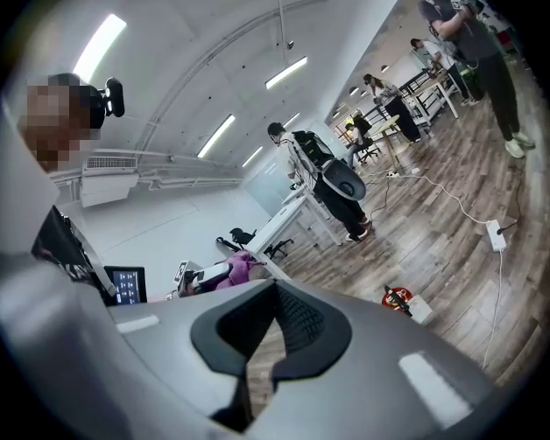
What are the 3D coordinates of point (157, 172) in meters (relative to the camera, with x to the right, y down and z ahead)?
(-2.460, -0.964, 2.129)

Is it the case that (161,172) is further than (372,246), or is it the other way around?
(161,172)

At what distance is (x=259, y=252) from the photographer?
110.8cm

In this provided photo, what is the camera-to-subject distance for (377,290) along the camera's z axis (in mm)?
744

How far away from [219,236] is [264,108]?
4486 mm

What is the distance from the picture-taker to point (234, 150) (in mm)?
4789

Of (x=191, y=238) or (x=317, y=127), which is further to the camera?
(x=317, y=127)

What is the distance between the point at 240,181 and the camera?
566.5 cm

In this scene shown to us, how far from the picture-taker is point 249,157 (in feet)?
16.943

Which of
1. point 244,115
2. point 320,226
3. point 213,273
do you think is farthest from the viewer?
point 244,115

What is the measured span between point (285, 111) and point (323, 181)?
17.084 ft

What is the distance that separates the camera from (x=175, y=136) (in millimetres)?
2251

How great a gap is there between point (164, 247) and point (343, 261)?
280.4 cm

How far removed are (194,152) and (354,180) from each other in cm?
402.5

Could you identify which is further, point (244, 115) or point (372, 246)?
point (244, 115)

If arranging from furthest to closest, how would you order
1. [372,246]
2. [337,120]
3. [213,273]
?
[337,120] > [372,246] > [213,273]

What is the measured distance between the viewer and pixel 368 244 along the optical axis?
1.142m

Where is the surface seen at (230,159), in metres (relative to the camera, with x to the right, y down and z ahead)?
(-1.812, -2.458, 4.957)

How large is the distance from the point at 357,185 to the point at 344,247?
707mm

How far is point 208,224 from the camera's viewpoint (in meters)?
3.256

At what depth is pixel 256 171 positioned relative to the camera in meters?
5.343

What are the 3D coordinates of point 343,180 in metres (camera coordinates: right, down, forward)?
(0.642, -0.365, 1.121)

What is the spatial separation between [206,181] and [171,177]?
1.096m
